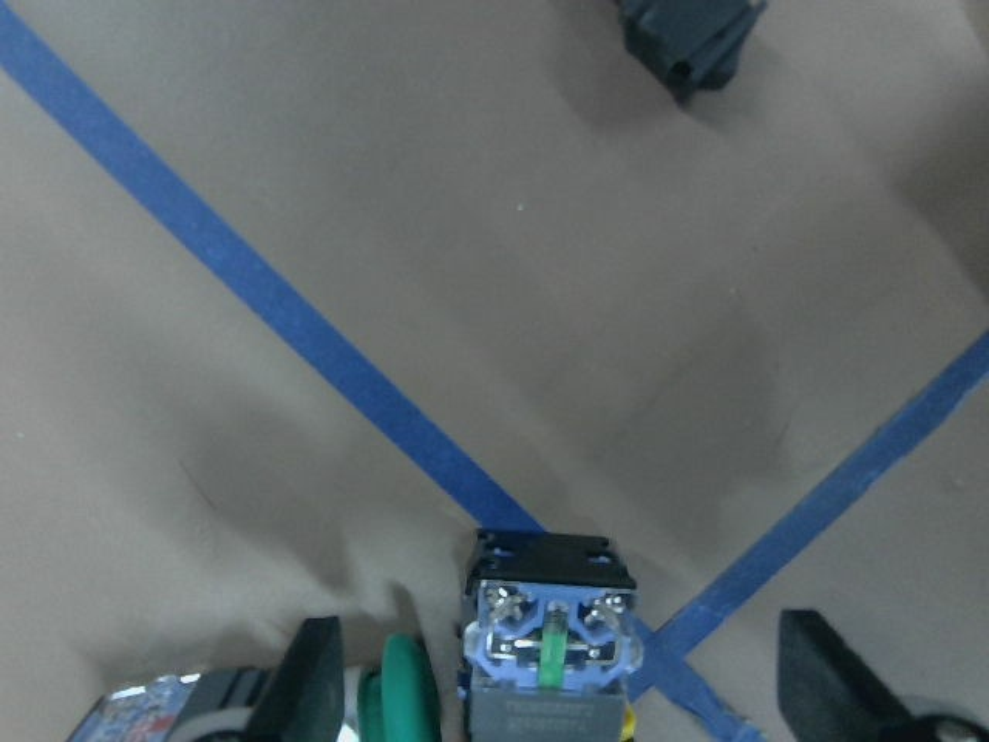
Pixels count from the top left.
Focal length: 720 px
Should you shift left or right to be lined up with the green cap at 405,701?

left

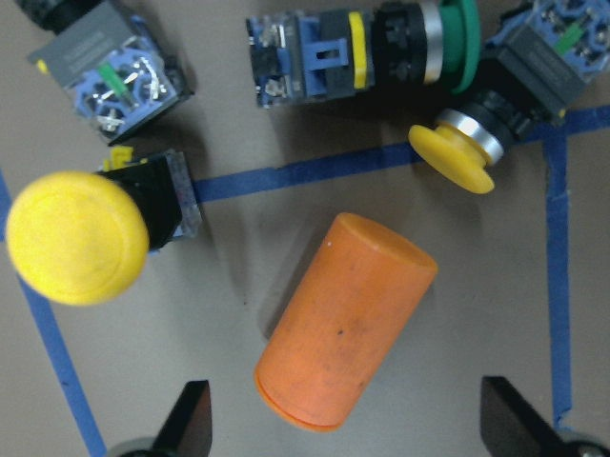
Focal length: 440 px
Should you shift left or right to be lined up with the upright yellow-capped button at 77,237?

left

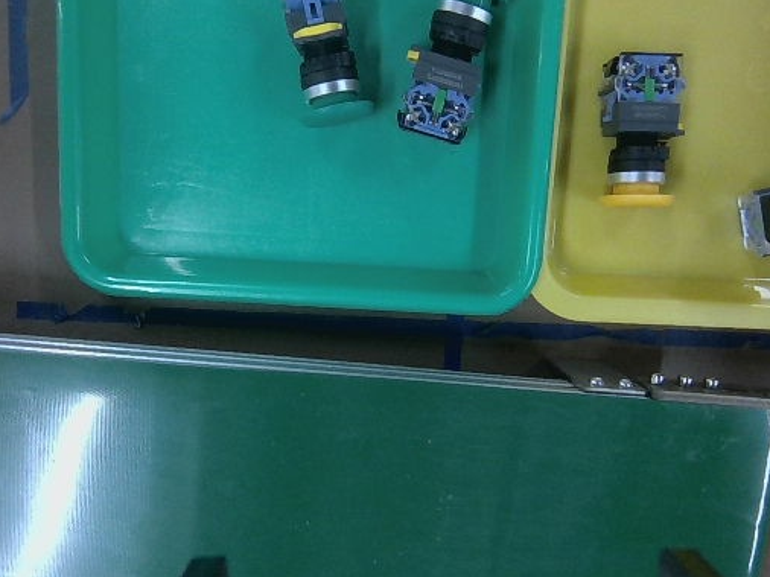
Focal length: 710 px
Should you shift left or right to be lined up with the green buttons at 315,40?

left

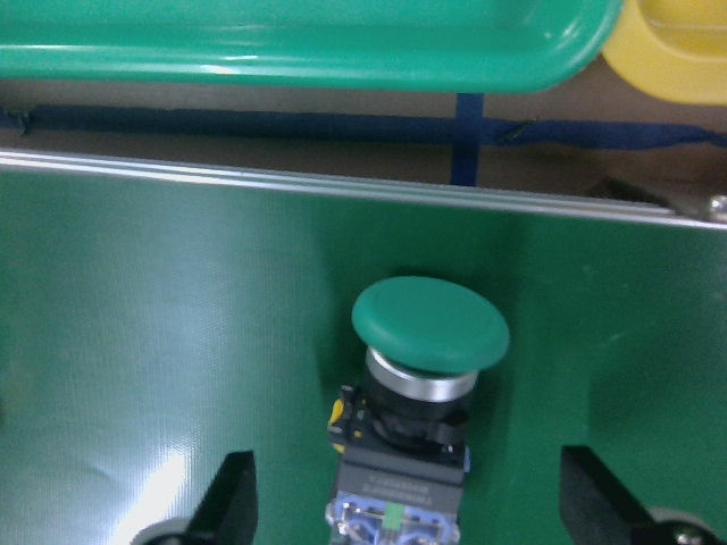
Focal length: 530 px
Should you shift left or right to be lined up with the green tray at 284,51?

left

